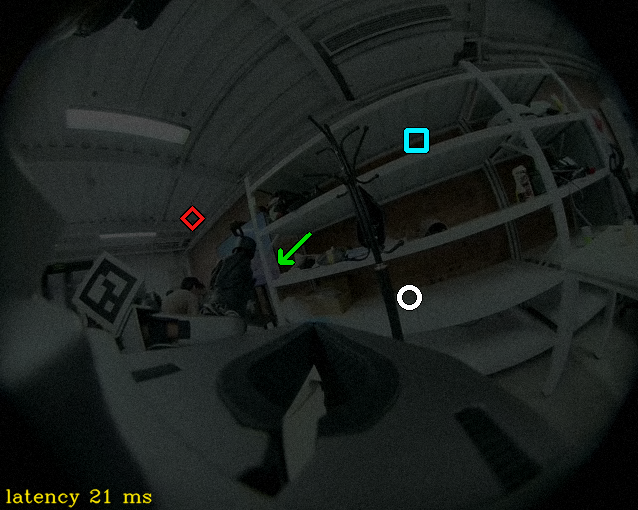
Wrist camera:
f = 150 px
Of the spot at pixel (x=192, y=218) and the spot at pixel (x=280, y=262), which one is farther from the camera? spot at pixel (x=192, y=218)
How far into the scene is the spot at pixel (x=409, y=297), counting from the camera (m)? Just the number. 1.064
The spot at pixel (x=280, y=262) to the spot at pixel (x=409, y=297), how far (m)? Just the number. 1.541
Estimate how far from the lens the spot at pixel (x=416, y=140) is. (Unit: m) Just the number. 1.026
